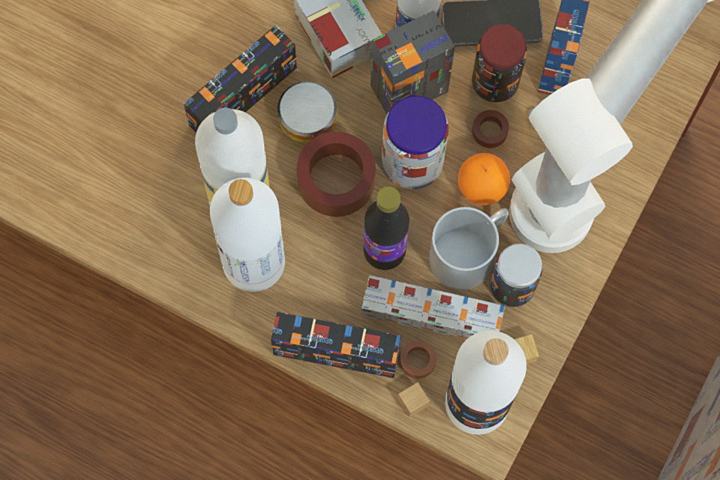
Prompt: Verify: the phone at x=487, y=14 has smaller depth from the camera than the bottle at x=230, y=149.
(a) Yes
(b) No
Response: b

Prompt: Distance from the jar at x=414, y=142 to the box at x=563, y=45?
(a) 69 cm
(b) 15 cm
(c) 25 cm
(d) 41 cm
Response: c

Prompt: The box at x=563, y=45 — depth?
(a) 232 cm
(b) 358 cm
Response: a

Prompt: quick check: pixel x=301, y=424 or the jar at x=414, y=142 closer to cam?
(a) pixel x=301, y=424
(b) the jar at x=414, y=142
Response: b

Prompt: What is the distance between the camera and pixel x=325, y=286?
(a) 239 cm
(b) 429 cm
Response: a

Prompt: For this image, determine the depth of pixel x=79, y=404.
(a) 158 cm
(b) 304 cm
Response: b

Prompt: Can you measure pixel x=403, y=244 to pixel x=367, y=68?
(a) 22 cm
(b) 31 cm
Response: b

